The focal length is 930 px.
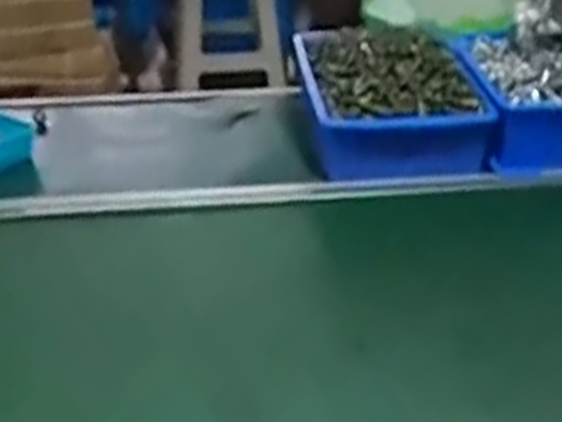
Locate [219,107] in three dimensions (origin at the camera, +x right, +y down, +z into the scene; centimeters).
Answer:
(-8.7, -14.8, 133.6)

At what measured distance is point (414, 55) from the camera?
1192 millimetres

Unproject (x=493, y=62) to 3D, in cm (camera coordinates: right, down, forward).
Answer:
(29.8, -20.8, 129.3)

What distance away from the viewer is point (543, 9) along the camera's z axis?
1.16 metres

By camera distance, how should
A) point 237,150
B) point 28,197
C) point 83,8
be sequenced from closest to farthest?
point 28,197 < point 237,150 < point 83,8

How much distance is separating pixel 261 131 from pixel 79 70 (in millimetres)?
1696

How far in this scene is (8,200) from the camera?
3.700 feet

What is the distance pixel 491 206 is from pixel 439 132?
0.607ft

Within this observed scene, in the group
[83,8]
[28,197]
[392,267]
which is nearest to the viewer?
[28,197]

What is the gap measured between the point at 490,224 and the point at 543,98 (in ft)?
0.69

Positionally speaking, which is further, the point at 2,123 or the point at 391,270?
the point at 391,270

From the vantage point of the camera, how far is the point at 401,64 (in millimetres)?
1167

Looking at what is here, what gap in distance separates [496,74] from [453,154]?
7.31 inches

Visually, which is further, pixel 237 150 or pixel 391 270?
pixel 391 270

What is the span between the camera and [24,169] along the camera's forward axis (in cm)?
118.5

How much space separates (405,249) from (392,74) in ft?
1.05

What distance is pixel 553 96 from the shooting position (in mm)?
1147

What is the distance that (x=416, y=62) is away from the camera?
46.09 inches

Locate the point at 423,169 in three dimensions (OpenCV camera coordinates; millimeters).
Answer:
(179, -52, 1157)

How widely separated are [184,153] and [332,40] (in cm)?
25.7

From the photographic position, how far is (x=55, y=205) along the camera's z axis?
112.3cm

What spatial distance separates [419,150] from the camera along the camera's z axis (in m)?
1.14

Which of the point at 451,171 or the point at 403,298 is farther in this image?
the point at 403,298
